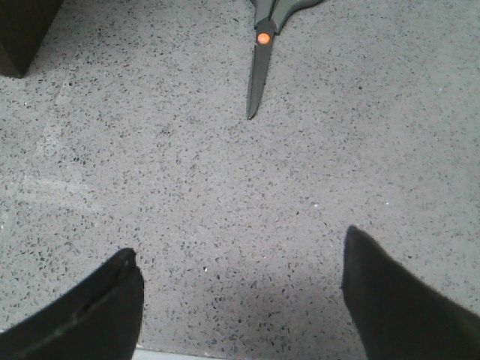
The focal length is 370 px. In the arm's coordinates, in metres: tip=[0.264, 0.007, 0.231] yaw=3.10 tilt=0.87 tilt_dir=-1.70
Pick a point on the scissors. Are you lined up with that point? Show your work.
Scissors: at (272, 13)
Going straight down, the gripper lands at: (227, 323)
Offset right in the image ≈ 0.039 m
Offset up in the image ≈ 0.260 m
Image right, in the arm's axes = (cos(yaw), sin(yaw)) = (cos(3.10), sin(3.10)) = (-0.999, 0.042)
Image up, in the arm's axes = (-sin(yaw), cos(yaw)) = (-0.042, -0.999)
Move = offset right · image right + offset up · image up = 0.039 · (-0.999, 0.042) + 0.260 · (-0.042, -0.999) = (-0.050, -0.258) m
New position = tip + move = (0.264, 0.007) + (-0.050, -0.258) = (0.214, -0.251) m
Distance to move = √((-0.050)² + (-0.258)²) = 0.263 m
Lined up (within 0.02 m)? 0.263 ≥ 0.02, so no
